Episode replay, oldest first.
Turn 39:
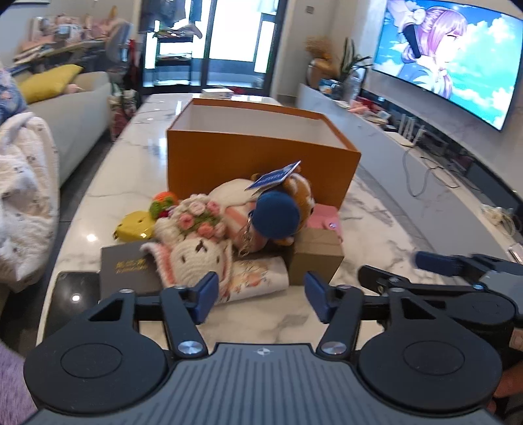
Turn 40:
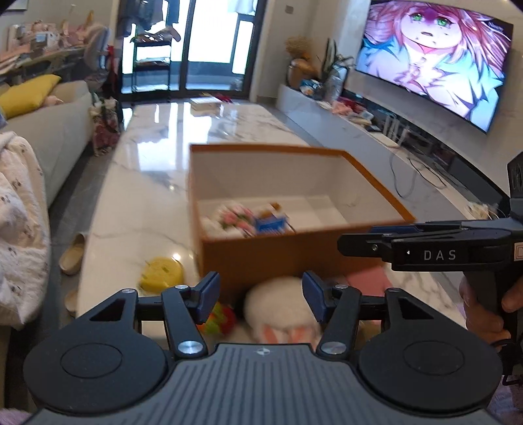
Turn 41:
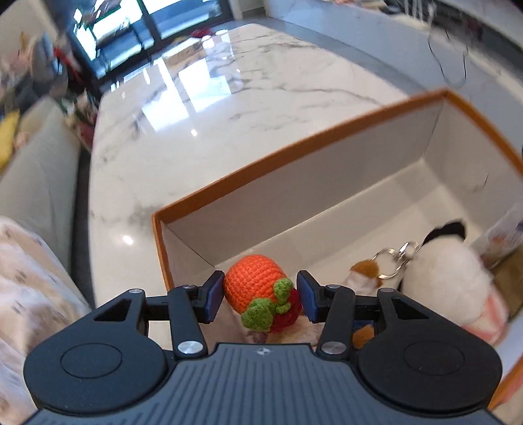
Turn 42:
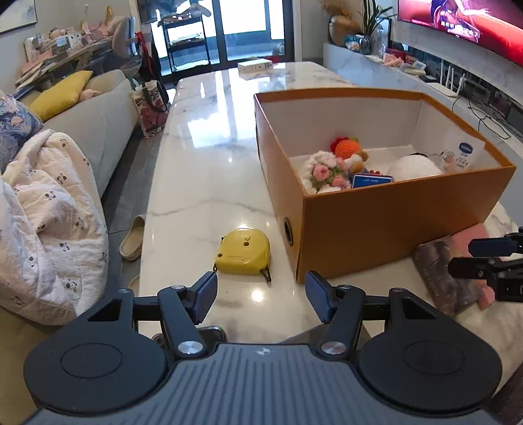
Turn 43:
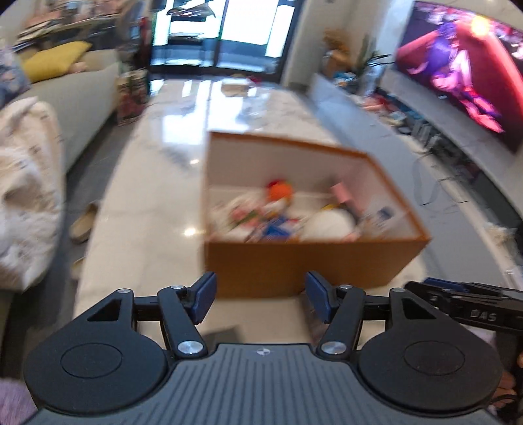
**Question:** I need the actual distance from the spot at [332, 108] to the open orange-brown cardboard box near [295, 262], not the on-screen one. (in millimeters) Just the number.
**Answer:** 2191

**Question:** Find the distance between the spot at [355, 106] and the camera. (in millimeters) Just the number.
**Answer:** 1716

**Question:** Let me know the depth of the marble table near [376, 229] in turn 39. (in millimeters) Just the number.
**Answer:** 401

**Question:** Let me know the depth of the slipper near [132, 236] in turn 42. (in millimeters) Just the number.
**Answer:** 782

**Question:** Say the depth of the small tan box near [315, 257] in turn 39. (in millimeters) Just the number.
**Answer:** 254

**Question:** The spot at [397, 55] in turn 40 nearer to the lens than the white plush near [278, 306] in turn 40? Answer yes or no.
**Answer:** No

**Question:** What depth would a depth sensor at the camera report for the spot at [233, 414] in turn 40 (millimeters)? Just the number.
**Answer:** 38

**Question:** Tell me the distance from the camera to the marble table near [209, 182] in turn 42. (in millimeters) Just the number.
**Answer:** 355

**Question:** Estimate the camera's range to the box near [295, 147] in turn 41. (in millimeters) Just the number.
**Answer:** 161

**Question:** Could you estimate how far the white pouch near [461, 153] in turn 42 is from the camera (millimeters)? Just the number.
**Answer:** 231

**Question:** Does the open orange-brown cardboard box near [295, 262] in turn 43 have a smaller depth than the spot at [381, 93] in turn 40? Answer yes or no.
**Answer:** Yes

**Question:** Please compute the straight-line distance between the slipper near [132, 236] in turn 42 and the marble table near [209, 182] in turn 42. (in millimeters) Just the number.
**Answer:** 588

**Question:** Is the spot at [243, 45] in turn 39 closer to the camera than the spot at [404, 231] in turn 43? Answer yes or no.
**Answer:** No

